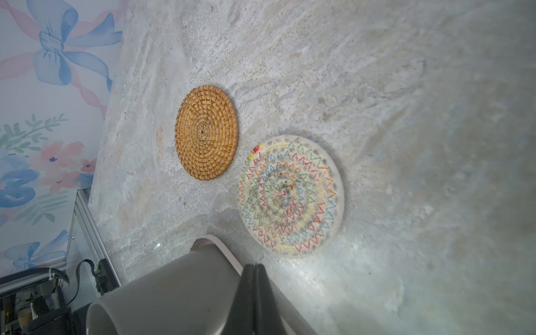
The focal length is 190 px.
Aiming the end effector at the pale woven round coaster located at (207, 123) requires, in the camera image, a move up.
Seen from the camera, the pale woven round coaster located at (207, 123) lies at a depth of 22.4 centimetres.
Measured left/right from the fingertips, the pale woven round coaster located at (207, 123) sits 5.2 centimetres left.
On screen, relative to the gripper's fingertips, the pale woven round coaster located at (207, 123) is higher.
